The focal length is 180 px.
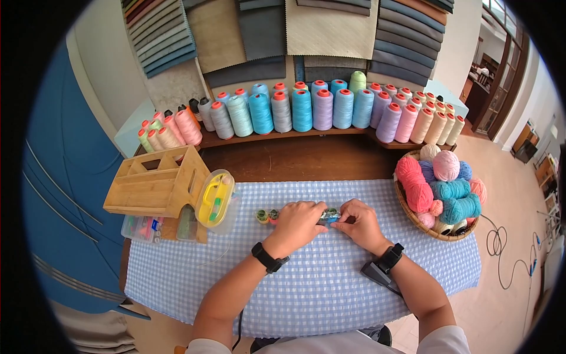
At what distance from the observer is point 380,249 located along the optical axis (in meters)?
0.33

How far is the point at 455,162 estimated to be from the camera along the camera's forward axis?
0.959 ft

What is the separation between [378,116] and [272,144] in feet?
1.12

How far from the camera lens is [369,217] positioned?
34.5 centimetres

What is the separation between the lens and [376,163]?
20.76 inches

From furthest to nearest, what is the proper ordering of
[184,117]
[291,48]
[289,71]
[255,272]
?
[289,71]
[184,117]
[291,48]
[255,272]

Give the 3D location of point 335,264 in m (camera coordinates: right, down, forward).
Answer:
(0.089, 0.178, 0.371)

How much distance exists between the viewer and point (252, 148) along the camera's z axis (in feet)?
1.91

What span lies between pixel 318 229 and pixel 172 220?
40.8cm

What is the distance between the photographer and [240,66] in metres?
0.41

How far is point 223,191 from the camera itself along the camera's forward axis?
404mm

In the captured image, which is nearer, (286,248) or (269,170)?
(286,248)

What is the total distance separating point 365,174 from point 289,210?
27.3cm

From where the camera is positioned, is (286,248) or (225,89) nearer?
(286,248)

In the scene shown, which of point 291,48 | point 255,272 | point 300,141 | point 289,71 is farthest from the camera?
point 300,141

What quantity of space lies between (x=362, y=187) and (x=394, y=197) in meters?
0.10

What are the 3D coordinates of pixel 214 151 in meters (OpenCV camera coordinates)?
(-0.289, -0.118, 0.590)

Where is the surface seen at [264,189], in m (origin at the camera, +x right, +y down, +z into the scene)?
(-0.086, 0.013, 0.483)

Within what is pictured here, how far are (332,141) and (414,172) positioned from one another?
0.30 meters

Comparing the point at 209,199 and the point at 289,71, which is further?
the point at 289,71

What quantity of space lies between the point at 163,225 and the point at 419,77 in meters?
0.89

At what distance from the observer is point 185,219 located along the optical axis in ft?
1.31

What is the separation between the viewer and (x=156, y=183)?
343mm
